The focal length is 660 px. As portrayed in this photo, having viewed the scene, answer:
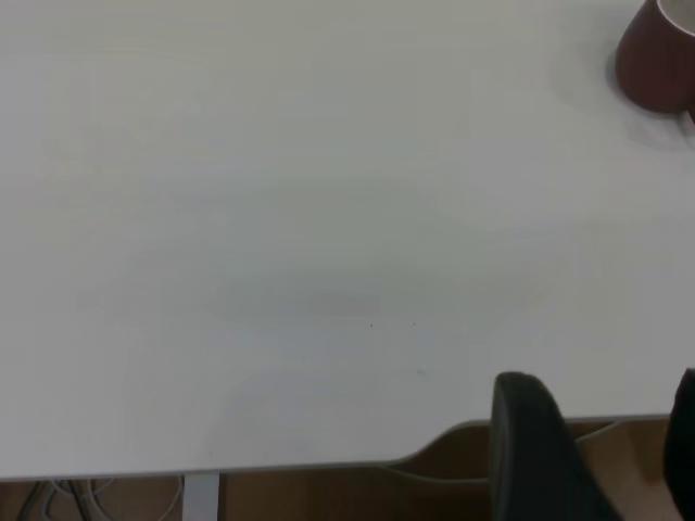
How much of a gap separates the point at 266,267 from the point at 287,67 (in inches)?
7.70

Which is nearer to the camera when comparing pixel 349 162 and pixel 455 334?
pixel 455 334

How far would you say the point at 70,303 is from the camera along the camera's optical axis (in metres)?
0.497

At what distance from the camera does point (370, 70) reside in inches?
23.48

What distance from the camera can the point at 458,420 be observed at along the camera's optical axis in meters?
0.472

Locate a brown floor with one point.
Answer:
(456, 447)

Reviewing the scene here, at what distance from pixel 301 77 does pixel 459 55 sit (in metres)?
0.145

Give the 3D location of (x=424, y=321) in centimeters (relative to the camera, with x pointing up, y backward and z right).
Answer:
(-4.0, -50.1, 5.2)

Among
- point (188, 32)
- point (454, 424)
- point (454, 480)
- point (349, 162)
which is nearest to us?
point (454, 424)

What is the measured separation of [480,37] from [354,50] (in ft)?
0.385

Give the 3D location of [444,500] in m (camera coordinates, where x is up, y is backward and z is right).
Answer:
(-0.429, -1.231, 0.165)

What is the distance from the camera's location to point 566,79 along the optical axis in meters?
0.599

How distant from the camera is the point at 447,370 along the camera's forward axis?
486 mm

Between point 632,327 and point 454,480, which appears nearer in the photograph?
point 632,327

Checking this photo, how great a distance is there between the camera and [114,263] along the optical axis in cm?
51.2

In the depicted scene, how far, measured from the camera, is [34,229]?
521mm

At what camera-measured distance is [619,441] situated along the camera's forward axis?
1.293 m

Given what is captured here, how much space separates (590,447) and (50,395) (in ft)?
3.555
